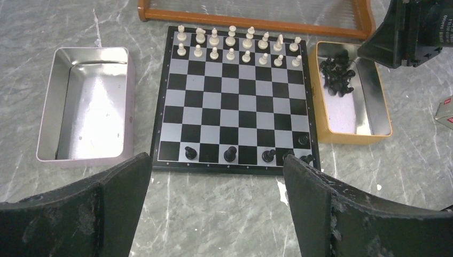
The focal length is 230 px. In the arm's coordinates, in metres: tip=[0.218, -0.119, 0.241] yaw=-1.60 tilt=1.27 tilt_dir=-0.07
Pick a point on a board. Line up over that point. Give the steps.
Board: at (236, 104)
Going straight down, the gripper lands at: (203, 195)
Offset right in the picture ~ 0.050 m
Offset up in the picture ~ 0.156 m
Picture right, in the arm's axes = (cos(yaw), sin(yaw)) = (cos(-1.60), sin(-1.60)) = (-0.029, -1.000)
Picture up, in the arm's axes = (-sin(yaw), cos(yaw)) = (1.000, -0.029)
Move = offset right * picture right + offset up * picture up = 0.050 * (-0.029, -1.000) + 0.156 * (1.000, -0.029) = (0.155, -0.055) m
Target = tip + move = (0.218, -0.119) + (0.155, -0.055) = (0.373, -0.174) m
Distance to move = sqrt(0.155**2 + (-0.055)**2) = 0.164 m
Lined up to begin with (within 0.02 m)? 0.164 >= 0.02, so no
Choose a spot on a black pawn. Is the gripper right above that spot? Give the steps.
Black pawn: at (190, 152)
Going straight down, the gripper lands at: (203, 195)
Offset right in the picture ~ -0.024 m
Offset up in the picture ~ 0.059 m
Picture right, in the arm's axes = (cos(yaw), sin(yaw)) = (cos(-1.60), sin(-1.60)) = (-0.029, -1.000)
Picture up, in the arm's axes = (-sin(yaw), cos(yaw)) = (1.000, -0.029)
Move = offset right * picture right + offset up * picture up = -0.024 * (-0.029, -1.000) + 0.059 * (1.000, -0.029) = (0.060, 0.022) m
Target = tip + move = (0.218, -0.119) + (0.060, 0.022) = (0.278, -0.097) m
Distance to move = sqrt(0.060**2 + 0.022**2) = 0.064 m
Lined up (within 0.02 m)? 0.064 >= 0.02, so no
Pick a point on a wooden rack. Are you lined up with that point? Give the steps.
Wooden rack: at (148, 13)
Going straight down, the gripper lands at: (203, 195)
Offset right in the picture ~ -0.125 m
Offset up in the picture ~ 0.338 m
Picture right, in the arm's axes = (cos(yaw), sin(yaw)) = (cos(-1.60), sin(-1.60)) = (-0.029, -1.000)
Picture up, in the arm's axes = (-sin(yaw), cos(yaw)) = (1.000, -0.029)
Move = offset right * picture right + offset up * picture up = -0.125 * (-0.029, -1.000) + 0.338 * (1.000, -0.029) = (0.342, 0.115) m
Target = tip + move = (0.218, -0.119) + (0.342, 0.115) = (0.560, -0.004) m
Distance to move = sqrt(0.342**2 + 0.115**2) = 0.361 m
Lined up (within 0.02 m)? 0.361 >= 0.02, so no
